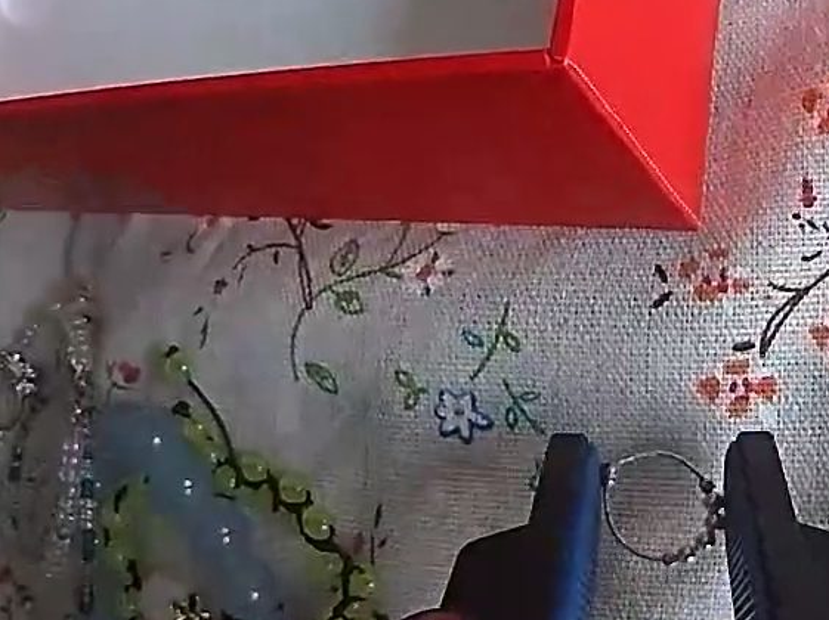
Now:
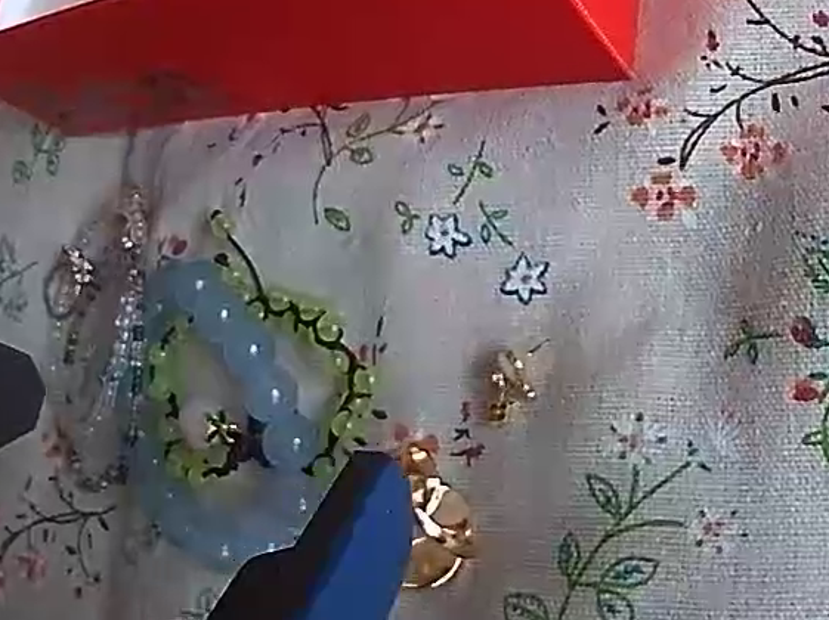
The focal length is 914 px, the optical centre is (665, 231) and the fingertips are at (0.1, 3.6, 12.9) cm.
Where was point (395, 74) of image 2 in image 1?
[397, 198]
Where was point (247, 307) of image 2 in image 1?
[215, 473]
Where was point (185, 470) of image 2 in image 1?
out of view
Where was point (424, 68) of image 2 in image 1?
[435, 196]
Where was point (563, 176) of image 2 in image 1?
[612, 357]
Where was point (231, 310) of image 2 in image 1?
[195, 479]
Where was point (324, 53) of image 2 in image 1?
[306, 178]
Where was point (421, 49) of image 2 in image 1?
[436, 180]
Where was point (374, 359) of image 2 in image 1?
[372, 557]
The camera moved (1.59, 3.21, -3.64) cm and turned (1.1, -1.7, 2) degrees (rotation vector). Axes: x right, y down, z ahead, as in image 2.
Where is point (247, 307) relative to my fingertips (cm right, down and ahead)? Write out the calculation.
Same point in image 1: (215, 473)
Lens distortion: too large to triangulate
Estimated depth ≈ 18.0 cm
Right of the camera ≈ -8.9 cm
Down from the camera ≈ 1.6 cm
Offset = (right, down, depth) − fingertips = (-8.9, 1.6, 18.0) − (0.1, 3.6, 12.9) = (-9.0, -2.0, 5.1) cm
Would the fingertips close on that exact spot? no
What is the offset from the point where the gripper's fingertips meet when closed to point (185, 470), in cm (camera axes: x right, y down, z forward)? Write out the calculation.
Same point in image 1: out of view, so can't triangulate
Estimated depth ≈ 17.3 cm
Right of the camera ≈ -10.4 cm
Down from the camera ≈ 5.2 cm
Offset = (right, down, depth) − fingertips = (-10.4, 5.2, 17.3) − (0.1, 3.6, 12.9) = (-10.5, 1.6, 4.4) cm
Would the fingertips close on that exact spot? no
